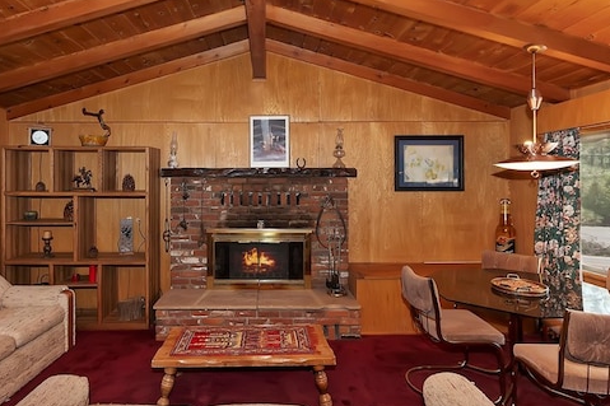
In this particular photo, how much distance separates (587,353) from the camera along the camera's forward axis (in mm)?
2452

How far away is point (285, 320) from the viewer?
434cm

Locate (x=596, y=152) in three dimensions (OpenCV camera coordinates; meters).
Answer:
(2.56, -0.46, 4.15)

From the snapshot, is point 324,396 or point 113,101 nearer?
point 324,396

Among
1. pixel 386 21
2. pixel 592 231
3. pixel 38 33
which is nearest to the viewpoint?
pixel 38 33

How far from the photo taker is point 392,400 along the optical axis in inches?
129

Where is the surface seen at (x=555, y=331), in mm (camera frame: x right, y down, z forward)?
(1986, 1015, 3813)

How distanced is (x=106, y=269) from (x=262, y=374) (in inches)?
86.9

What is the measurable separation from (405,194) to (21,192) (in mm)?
4126

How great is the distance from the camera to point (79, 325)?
177 inches

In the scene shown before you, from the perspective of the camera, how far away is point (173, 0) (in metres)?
3.24

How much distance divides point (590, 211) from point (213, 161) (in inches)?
146

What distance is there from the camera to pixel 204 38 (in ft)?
14.1

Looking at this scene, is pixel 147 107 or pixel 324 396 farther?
pixel 147 107

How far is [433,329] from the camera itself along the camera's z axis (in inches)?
130

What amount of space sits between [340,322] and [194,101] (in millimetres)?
2831

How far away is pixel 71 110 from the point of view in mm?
4825

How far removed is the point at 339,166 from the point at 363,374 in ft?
7.18

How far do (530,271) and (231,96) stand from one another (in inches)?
133

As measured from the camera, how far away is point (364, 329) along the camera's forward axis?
456 centimetres

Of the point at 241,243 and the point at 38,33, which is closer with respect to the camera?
the point at 38,33

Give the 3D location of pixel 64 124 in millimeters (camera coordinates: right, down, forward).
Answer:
(-2714, -888, 4833)

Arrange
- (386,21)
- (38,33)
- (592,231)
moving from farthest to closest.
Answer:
1. (592,231)
2. (386,21)
3. (38,33)
